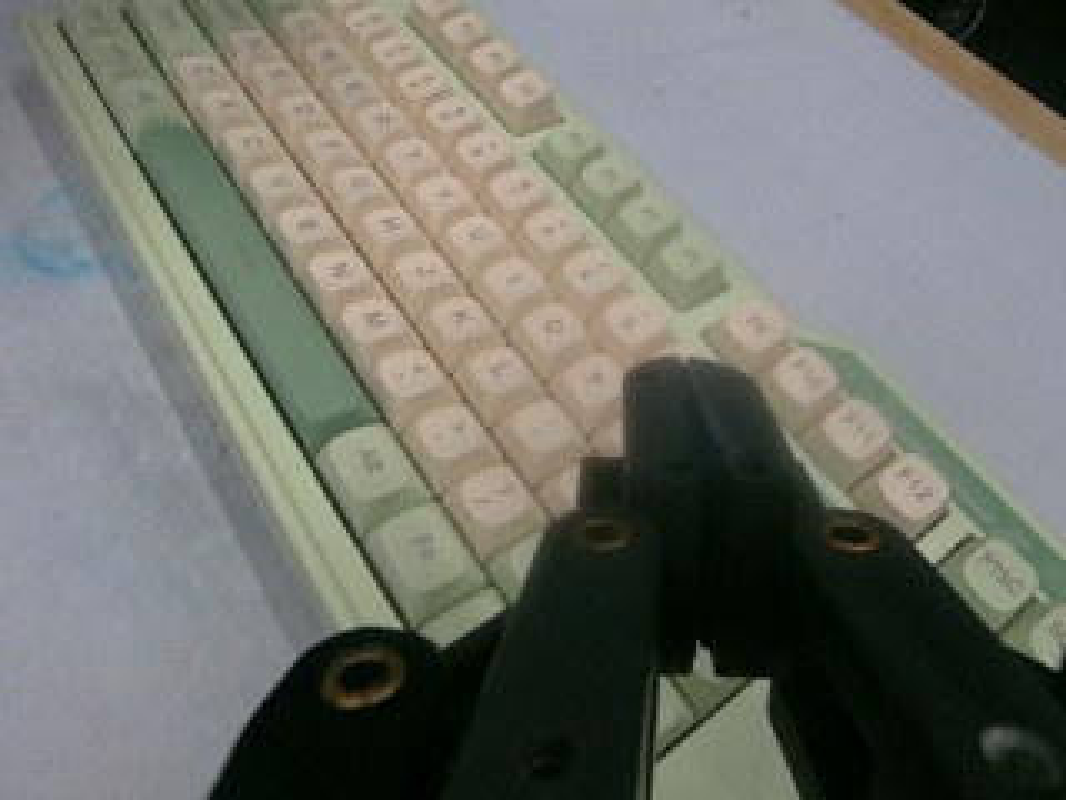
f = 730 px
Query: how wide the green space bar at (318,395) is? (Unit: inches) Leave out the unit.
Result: 0.7
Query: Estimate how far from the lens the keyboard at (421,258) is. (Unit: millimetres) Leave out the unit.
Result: 193
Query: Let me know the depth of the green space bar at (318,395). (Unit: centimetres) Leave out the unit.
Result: 16.5
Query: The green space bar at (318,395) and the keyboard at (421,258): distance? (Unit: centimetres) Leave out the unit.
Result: 4.9
